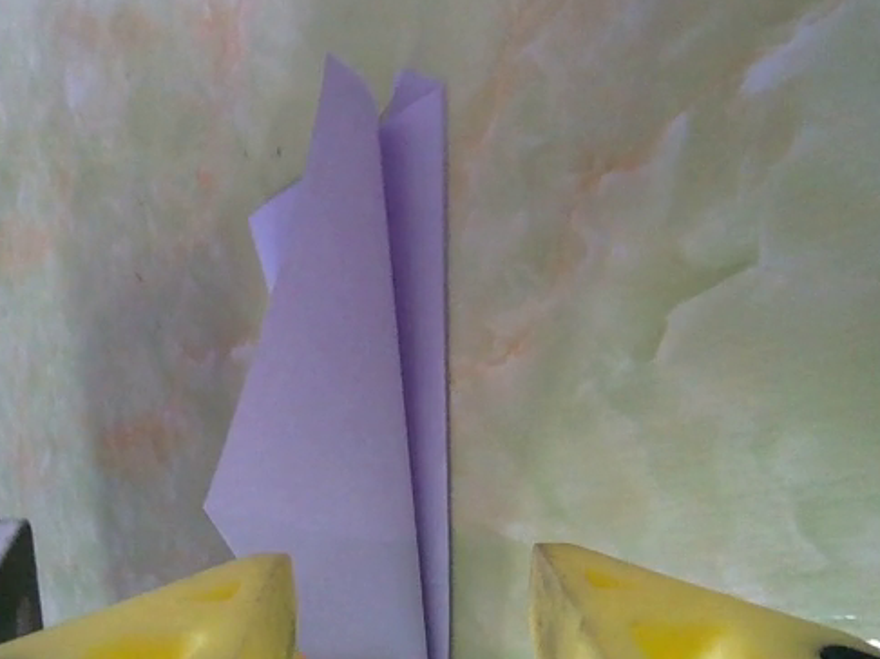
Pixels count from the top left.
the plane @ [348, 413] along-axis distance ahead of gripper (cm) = 7.9
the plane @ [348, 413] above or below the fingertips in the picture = above
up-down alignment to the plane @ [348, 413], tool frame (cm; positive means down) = 2.6
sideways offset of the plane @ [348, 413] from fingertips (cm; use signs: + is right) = -1.4
